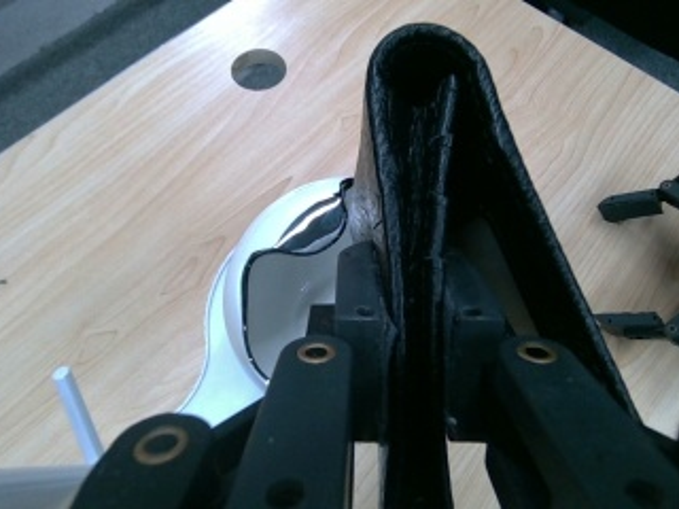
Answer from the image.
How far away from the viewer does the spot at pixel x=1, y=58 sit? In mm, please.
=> 1203 mm, roughly.
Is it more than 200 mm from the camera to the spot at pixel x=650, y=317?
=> Yes
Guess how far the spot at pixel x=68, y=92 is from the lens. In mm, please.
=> Estimated at 1168 mm.
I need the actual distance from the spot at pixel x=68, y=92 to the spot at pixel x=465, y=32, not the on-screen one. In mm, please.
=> roughly 1099 mm
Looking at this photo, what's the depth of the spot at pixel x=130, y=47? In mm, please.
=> About 1233 mm.
